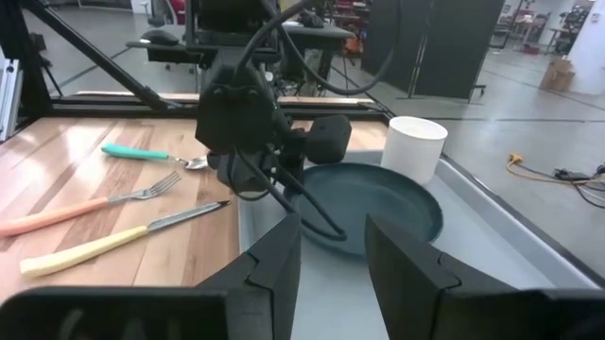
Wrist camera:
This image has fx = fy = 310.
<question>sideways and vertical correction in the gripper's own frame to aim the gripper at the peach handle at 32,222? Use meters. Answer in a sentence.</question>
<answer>The sideways and vertical offset from the gripper's axis to the peach handle at 32,222 is 0.310 m left and 0.115 m down.</answer>
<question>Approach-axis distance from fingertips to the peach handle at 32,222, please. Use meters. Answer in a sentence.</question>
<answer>Along the tool axis, the peach handle at 32,222 sits beyond the tool tip by 0.197 m.</answer>
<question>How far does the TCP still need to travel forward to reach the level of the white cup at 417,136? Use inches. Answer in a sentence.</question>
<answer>Counting only the direction the gripper points, the white cup at 417,136 is ahead of the jaw tips by 13.2 in.</answer>
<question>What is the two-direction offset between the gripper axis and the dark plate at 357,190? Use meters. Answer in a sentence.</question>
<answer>The sideways and vertical offset from the gripper's axis to the dark plate at 357,190 is 0.065 m right and 0.123 m down.</answer>
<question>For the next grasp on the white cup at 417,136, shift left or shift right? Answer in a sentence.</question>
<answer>In the photo, the white cup at 417,136 is found to the right of the gripper.</answer>
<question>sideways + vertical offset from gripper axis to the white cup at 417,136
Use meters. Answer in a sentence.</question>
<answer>To line the gripper up with the white cup at 417,136 in its own frame, it should move 0.151 m right and 0.052 m down.</answer>
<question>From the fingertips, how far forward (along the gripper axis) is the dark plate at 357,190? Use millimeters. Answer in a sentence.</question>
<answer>The gripper's remaining advance to be level with the dark plate at 357,190 is 305 mm.</answer>
